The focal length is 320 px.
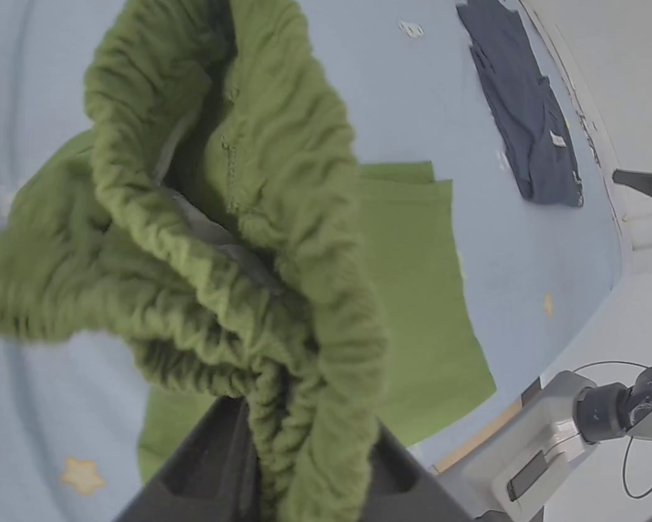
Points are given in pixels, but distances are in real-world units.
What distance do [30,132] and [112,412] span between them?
0.825ft

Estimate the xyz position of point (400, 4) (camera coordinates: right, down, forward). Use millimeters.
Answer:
(130, -400, 411)

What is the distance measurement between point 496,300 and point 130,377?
1.388 feet

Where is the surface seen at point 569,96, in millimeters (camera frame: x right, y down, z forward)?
(616, -375, 631)

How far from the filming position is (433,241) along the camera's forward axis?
1.179ft

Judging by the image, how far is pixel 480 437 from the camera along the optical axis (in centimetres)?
39.4

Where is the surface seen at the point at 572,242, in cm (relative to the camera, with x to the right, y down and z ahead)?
(45.9, -1.8, 52.5)

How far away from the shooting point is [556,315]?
0.48m

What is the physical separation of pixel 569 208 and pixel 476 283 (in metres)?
0.33

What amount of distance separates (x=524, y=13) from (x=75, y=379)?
3.564ft

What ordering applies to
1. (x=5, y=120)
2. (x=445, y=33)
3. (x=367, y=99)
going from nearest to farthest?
(x=5, y=120) → (x=367, y=99) → (x=445, y=33)

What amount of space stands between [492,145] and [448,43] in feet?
0.62

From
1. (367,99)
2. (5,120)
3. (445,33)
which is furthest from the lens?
(445,33)

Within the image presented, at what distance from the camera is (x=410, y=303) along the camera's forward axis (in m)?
0.33

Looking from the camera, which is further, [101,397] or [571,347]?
[571,347]

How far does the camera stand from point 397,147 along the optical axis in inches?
14.32

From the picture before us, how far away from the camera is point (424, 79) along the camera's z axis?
403 millimetres

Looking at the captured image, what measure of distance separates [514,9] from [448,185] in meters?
0.65

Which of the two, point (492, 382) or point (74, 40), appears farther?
point (492, 382)

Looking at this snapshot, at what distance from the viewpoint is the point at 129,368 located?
22.7 centimetres

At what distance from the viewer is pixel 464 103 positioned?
43.5 cm

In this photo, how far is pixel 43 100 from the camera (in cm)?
20.1

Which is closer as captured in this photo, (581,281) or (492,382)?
(492,382)
